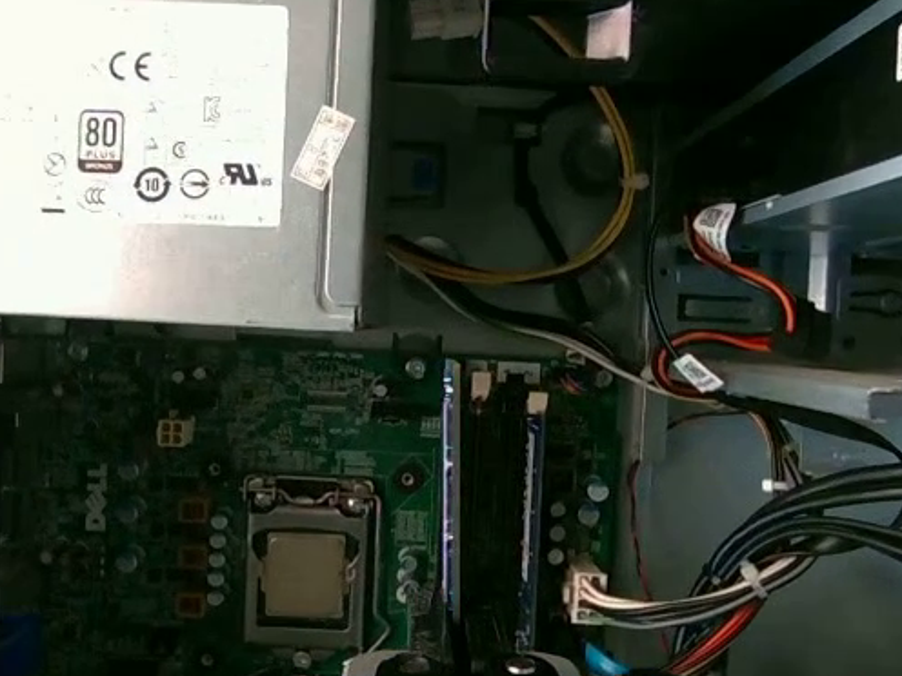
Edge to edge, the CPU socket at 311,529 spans 5 centimeters.
